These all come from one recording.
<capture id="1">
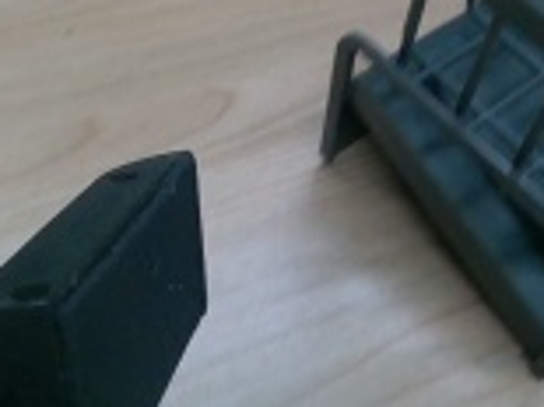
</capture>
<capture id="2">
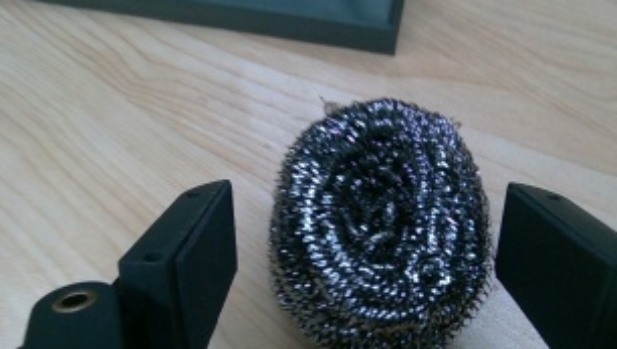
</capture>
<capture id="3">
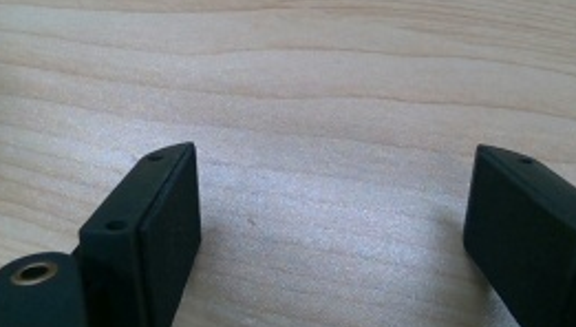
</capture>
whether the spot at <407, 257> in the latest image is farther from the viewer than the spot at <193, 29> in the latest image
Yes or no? no
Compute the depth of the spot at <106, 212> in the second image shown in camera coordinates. 0.147 meters
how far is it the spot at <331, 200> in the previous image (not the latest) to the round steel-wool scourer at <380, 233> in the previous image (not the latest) 0.013 meters
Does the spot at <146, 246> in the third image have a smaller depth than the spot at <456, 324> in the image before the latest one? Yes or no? yes
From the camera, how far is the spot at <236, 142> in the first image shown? 0.243 meters
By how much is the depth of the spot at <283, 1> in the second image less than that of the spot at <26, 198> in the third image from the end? 0.057 meters
